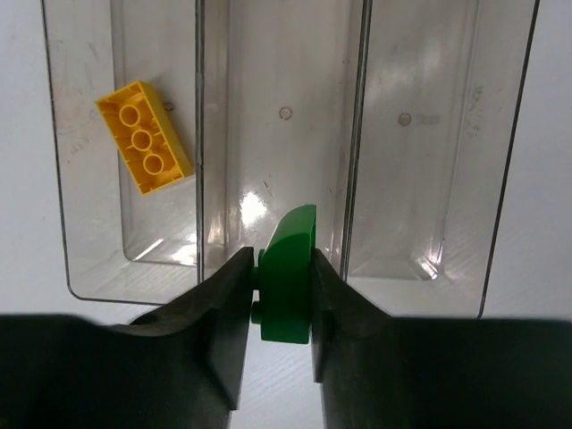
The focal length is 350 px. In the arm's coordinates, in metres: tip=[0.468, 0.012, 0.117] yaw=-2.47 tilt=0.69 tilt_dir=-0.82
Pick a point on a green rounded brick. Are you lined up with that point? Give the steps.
Green rounded brick: at (288, 277)
Going straight down, the gripper lands at: (280, 257)
Offset right in the image ~ 0.005 m
Offset up in the image ~ -0.002 m
Image right, in the arm's axes = (cos(yaw), sin(yaw)) = (cos(-2.47), sin(-2.47)) = (-0.783, -0.622)
Image up, in the arm's axes = (-sin(yaw), cos(yaw)) = (0.622, -0.783)
Move = offset right * image right + offset up * image up = 0.005 * (-0.783, -0.622) + (-0.002) * (0.622, -0.783) = (-0.005, -0.002) m
Target = tip + move = (0.468, 0.012) + (-0.005, -0.002) = (0.463, 0.010) m
Length of the move = sqrt((-0.005)**2 + (-0.002)**2) = 0.005 m
Lined up (within 0.02 m)? 0.005 < 0.02, so yes
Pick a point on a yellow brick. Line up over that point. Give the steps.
Yellow brick: at (143, 137)
Going straight down, the gripper lands at: (280, 257)
Offset right in the image ~ -0.095 m
Offset up in the image ~ 0.052 m
Image right, in the arm's axes = (cos(yaw), sin(yaw)) = (cos(-2.47), sin(-2.47)) = (-0.783, -0.622)
Image up, in the arm's axes = (-sin(yaw), cos(yaw)) = (0.622, -0.783)
Move = offset right * image right + offset up * image up = -0.095 * (-0.783, -0.622) + 0.052 * (0.622, -0.783) = (0.107, 0.018) m
Target = tip + move = (0.468, 0.012) + (0.107, 0.018) = (0.575, 0.030) m
Length of the move = sqrt(0.107**2 + 0.018**2) = 0.109 m
Lined up to begin with (within 0.02 m)? 0.109 >= 0.02, so no
